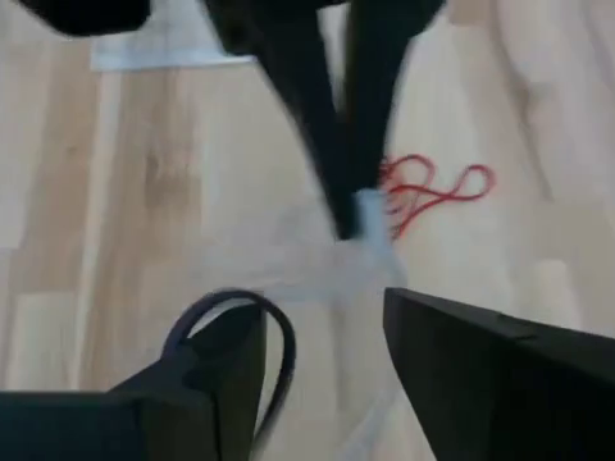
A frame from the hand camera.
(1) Estimate the real-world distance between the spot at pixel column 37, row 191 and the spot at pixel column 424, row 78. Use cm. Reply in plain English.
Solution: The spot at pixel column 424, row 78 lies at a distance from the spot at pixel column 37, row 191 of about 32.9 cm.
(2) Is the spot at pixel column 191, row 205 farther from the camera than the spot at pixel column 370, row 218? Reply YES or NO.
Solution: YES.
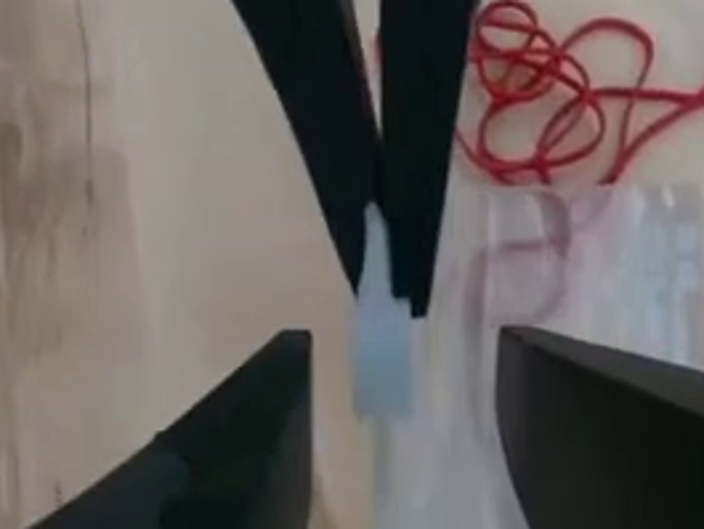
(3) Estimate the real-world distance between the spot at pixel column 545, row 166 and the spot at pixel column 126, row 38. Use cm. Reply in plain English.
Solution: The spot at pixel column 126, row 38 lies at a distance from the spot at pixel column 545, row 166 of about 15.4 cm.
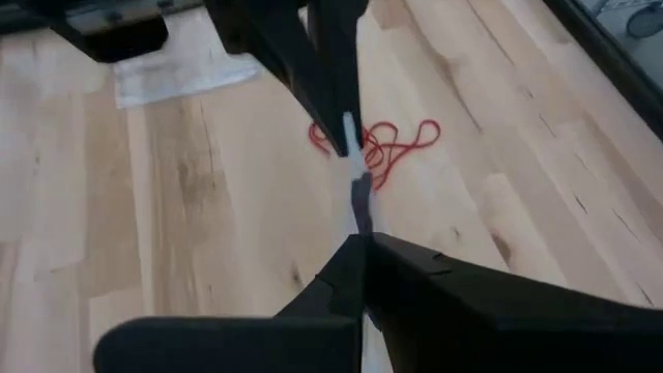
(4) Estimate the real-world distance between the spot at pixel column 546, row 181 and the spot at pixel column 248, row 134. Use cm. Reply in plain English.
Solution: The spot at pixel column 248, row 134 lies at a distance from the spot at pixel column 546, row 181 of about 30.7 cm.
